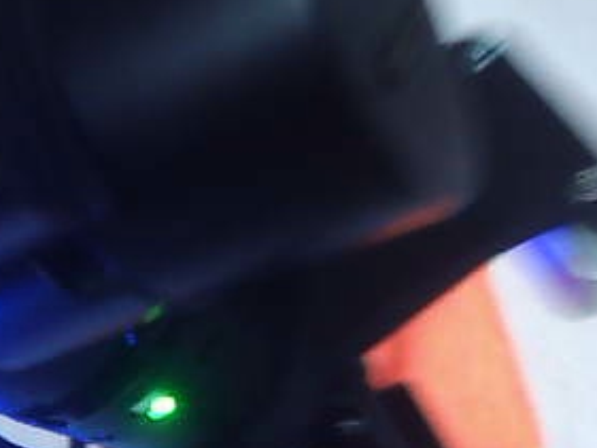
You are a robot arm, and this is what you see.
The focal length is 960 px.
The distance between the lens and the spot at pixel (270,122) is eleven centimetres.
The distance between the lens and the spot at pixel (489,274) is thirty-eight centimetres.
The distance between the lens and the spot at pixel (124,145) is twelve centimetres.
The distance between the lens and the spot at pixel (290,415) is twenty-one centimetres.
